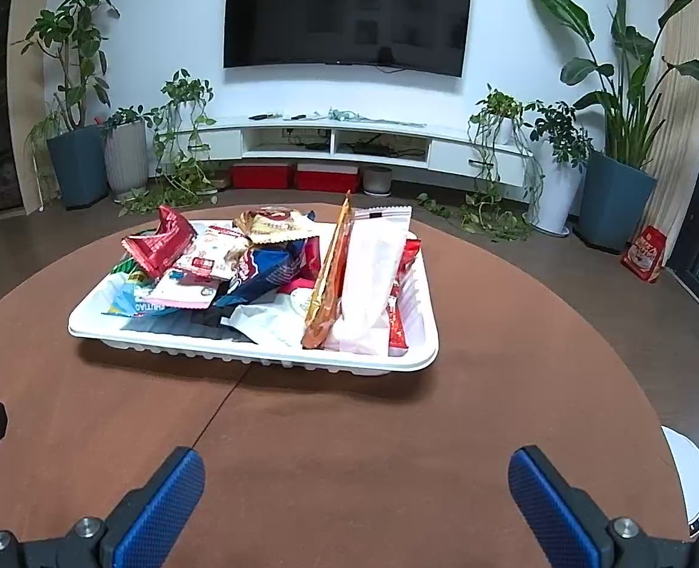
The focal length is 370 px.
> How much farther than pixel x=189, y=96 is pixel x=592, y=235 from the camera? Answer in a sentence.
Seen from the camera, pixel x=592, y=235 lies further off than pixel x=189, y=96 by about 0.28 m.
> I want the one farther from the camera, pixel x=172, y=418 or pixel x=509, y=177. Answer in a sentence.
Of pixel x=172, y=418 and pixel x=509, y=177, the one sitting further away is pixel x=509, y=177.
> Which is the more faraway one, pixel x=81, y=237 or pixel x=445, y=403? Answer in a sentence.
In terms of distance to the camera, between pixel x=81, y=237 and pixel x=445, y=403 the larger belongs to pixel x=81, y=237.
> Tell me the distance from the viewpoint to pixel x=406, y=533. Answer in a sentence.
Pixel x=406, y=533 has a depth from the camera of 0.15 m.
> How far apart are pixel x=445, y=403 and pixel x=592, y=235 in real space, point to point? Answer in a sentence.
Pixel x=445, y=403 and pixel x=592, y=235 sit about 2.47 m from each other.
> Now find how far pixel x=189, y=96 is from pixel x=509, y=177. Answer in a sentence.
Measured in 3D, the distance from pixel x=509, y=177 to pixel x=189, y=96 is 1.96 m.
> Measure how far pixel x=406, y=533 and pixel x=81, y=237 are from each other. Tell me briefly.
Straight-line distance, pixel x=406, y=533 to pixel x=81, y=237: 2.21 m.
